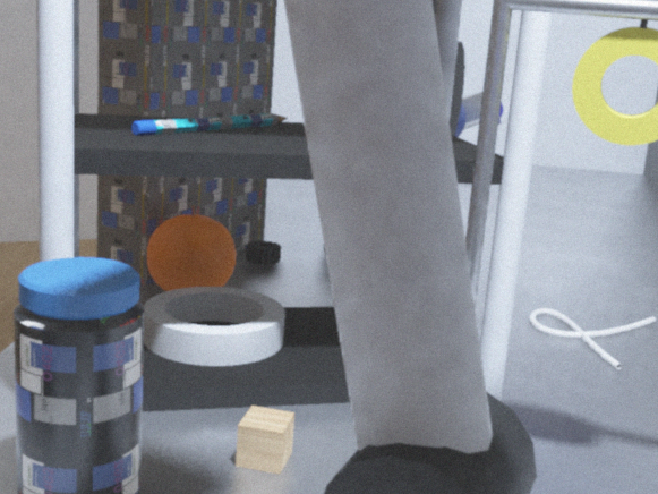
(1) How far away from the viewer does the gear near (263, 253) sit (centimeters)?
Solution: 92.5 centimetres
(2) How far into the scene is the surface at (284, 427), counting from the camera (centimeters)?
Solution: 52.0 centimetres
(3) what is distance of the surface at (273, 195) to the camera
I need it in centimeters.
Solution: 126.3 centimetres
